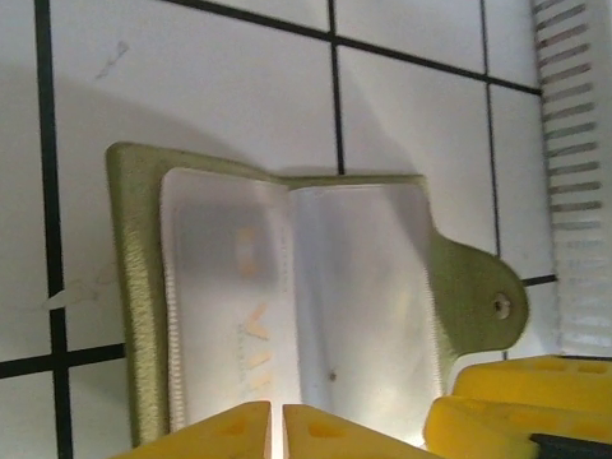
Query: depth from camera for the surface at (12, 166)
No need to be exact. Reply in plain English.
Result: The distance from the camera to the surface at (12, 166) comes out to 12 cm.
Query: the surface at (485, 190) or the surface at (298, 157) nearer to camera
Reply in plain English.
Result: In this photo, of the surface at (485, 190) and the surface at (298, 157), the one closer to the camera is the surface at (298, 157).
Query: depth check: the surface at (481, 319) vs the surface at (212, 70), which is farther
Reply in plain English.
Result: Looking at the surface at (481, 319) and the surface at (212, 70), the one further back is the surface at (481, 319).
Query: Depth reading at the surface at (3, 216)? No need to be exact. Reply in plain English.
Result: The range from the camera to the surface at (3, 216) is 11 cm.
Query: Measure the surface at (212, 70) to the surface at (481, 319), straight line. No need to be exact. Reply in plain English.
Result: The straight-line distance between the surface at (212, 70) and the surface at (481, 319) is 14 cm.
